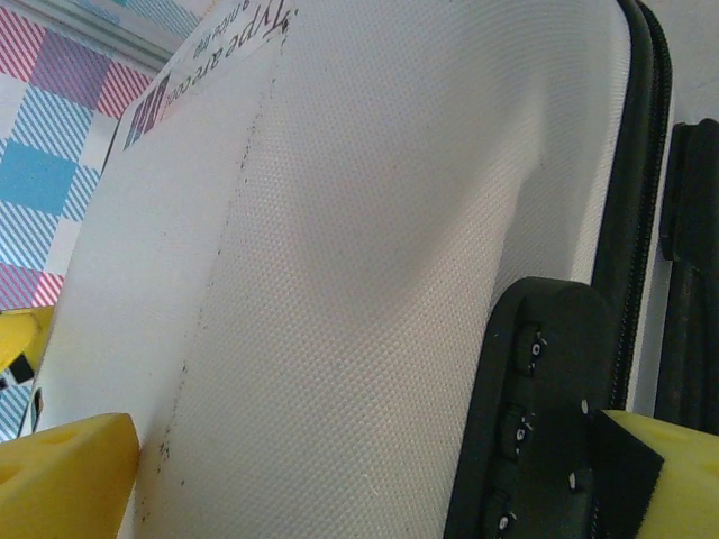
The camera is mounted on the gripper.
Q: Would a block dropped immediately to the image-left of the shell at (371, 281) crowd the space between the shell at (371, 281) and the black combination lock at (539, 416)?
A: No.
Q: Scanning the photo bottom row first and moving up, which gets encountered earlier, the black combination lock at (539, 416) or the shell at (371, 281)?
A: The black combination lock.
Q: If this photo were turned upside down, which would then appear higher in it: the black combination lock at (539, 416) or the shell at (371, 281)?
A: The black combination lock.
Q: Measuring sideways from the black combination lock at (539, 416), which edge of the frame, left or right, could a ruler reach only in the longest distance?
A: Left.
